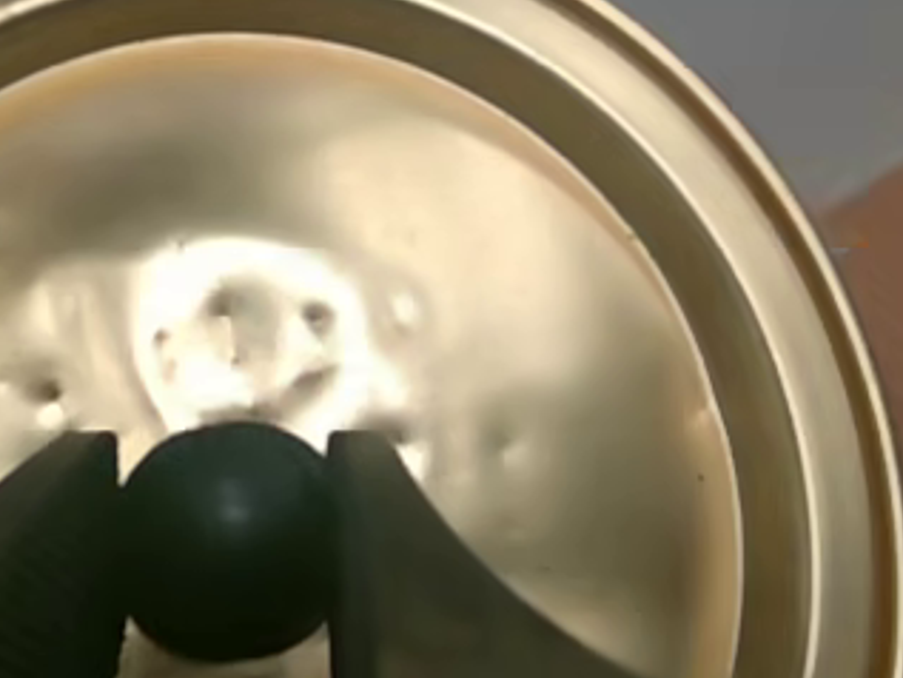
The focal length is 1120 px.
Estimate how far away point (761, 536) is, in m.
0.14
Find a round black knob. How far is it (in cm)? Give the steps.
Location: (223, 508)
Edge pixels: (227, 423), (227, 659)
Size in the image = 659 − 423 = 236 px
Real size ≈ 2.5 cm
Distance = focal length × real size ÷ size in the image = 1120 × 2.5 ÷ 236 = 11.9 cm
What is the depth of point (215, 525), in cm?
11.7
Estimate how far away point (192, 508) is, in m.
0.12
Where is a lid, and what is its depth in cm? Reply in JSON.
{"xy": [306, 160], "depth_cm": 15.2}
